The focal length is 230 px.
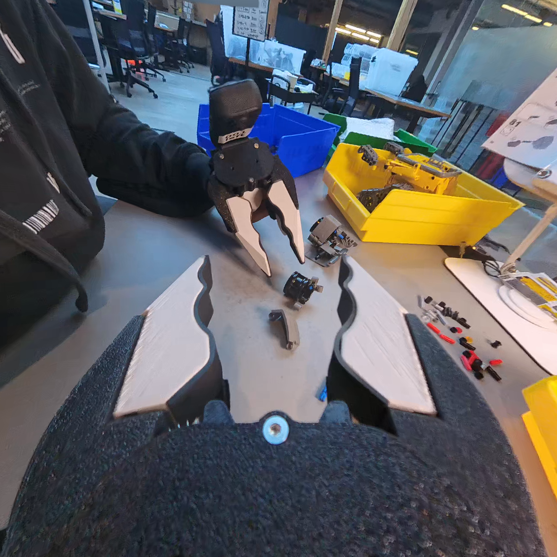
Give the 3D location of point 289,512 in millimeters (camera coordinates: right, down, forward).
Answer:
(2, 41, 41)

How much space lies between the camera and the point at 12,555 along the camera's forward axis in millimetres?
39

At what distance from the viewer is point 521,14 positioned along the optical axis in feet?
12.128

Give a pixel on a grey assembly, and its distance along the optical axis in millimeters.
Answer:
(328, 241), 377 millimeters

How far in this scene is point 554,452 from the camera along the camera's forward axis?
7.07 inches

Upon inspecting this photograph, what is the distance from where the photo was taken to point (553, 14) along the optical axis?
135.52 inches

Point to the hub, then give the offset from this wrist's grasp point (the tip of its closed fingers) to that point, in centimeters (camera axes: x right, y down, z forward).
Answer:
[300, 286], offset (2.5, 2.4, 11.3)

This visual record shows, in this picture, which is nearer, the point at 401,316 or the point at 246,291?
the point at 401,316

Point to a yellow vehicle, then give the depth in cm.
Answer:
[416, 211], 37.7 cm

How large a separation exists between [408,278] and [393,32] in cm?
579.2

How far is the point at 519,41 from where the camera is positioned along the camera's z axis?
353.1 cm

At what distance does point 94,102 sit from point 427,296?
0.542 m

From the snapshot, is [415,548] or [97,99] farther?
[97,99]

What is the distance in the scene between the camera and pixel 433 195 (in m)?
0.353

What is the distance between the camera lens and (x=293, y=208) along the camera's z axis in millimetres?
282

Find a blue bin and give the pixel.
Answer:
(286, 135)

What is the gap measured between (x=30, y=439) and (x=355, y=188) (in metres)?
0.607

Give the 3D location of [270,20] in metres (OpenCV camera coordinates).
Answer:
(-0.169, -5.472, 4.955)

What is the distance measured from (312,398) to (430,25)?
7.951 meters

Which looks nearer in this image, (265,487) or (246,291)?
(265,487)

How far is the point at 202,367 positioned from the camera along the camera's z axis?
69 millimetres
